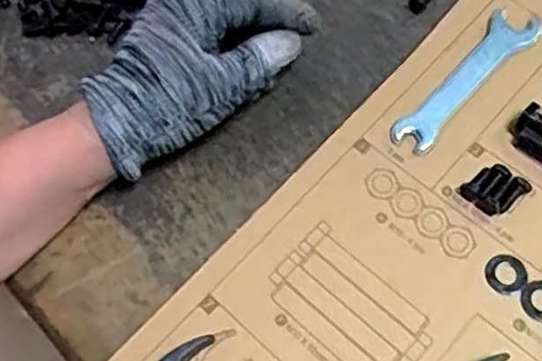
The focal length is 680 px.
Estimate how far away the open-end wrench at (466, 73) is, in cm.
38.2
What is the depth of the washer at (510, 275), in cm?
32.8
